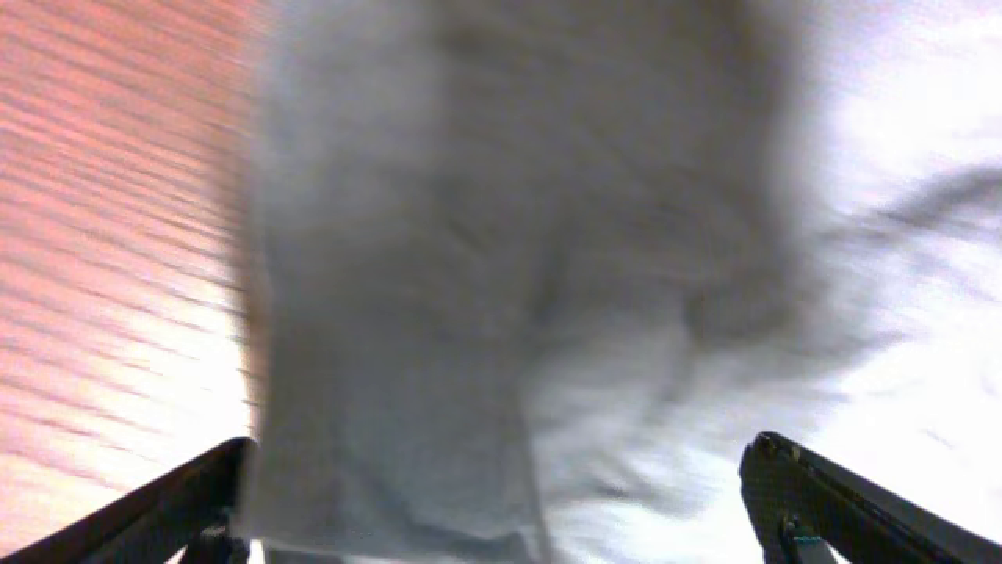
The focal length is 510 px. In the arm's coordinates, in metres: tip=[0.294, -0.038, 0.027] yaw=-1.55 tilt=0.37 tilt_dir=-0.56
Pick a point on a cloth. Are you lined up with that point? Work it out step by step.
Cloth: pixel (470, 282)
Spot straight below the gripper: (469, 388)
Offset right in the picture: about 0.001 m
Offset up in the picture: about 0.028 m
Picture right, in the arm's axes = (cos(yaw), sin(yaw)) = (cos(-1.55), sin(-1.55)) = (0.021, -1.000)
Picture up, in the arm's axes = (-sin(yaw), cos(yaw)) = (1.000, 0.021)
Move = offset right * picture right + offset up * picture up = 0.001 * (0.021, -1.000) + 0.028 * (1.000, 0.021) = (0.028, 0.000) m
Target = tip + move = (0.294, -0.038) + (0.028, 0.000) = (0.322, -0.038) m
Length of the move = sqrt(0.028^2 + 0.000^2) = 0.028 m
Lined up (within 0.02 m)? 0.028 >= 0.02, so no
